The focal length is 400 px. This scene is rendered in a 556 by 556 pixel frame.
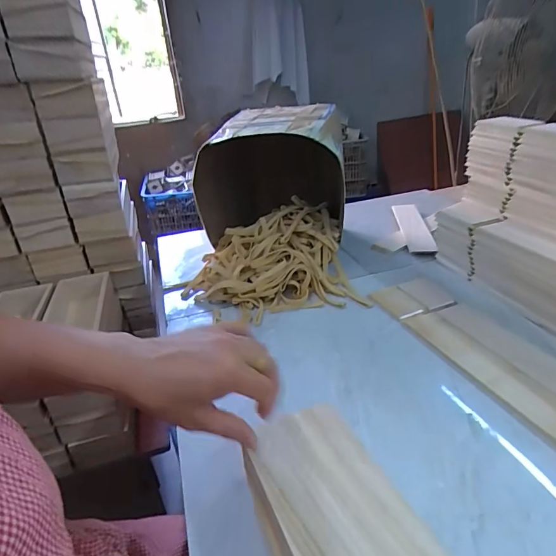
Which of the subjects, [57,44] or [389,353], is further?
[57,44]

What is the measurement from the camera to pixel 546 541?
347mm

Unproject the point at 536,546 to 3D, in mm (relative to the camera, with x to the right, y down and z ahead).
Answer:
(223, 232, 345)

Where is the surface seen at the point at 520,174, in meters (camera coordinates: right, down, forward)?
(0.394, -0.168, 0.648)

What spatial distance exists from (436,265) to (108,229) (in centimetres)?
68.3

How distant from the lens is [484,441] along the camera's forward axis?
43.1cm

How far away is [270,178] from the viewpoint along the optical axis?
78.9 cm

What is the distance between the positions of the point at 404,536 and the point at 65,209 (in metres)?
0.803

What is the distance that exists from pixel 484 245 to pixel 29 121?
0.834m

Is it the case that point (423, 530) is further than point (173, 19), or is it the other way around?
point (173, 19)

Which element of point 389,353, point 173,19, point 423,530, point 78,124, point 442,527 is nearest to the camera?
point 423,530

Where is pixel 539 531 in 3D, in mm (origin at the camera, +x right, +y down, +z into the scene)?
(232, 225, 353)

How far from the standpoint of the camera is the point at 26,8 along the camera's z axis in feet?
2.134

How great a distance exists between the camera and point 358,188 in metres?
2.250

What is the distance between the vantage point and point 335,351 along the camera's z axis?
0.604 metres

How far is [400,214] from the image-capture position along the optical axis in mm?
1074

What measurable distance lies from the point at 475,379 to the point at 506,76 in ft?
3.480

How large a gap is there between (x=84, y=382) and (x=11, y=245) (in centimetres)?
64.2

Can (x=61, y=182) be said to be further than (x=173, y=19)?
No

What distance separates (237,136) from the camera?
730mm

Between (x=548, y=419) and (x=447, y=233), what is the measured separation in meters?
0.401

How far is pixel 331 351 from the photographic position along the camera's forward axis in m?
0.603

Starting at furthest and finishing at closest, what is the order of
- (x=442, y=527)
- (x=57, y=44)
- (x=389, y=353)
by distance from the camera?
(x=57, y=44) → (x=389, y=353) → (x=442, y=527)
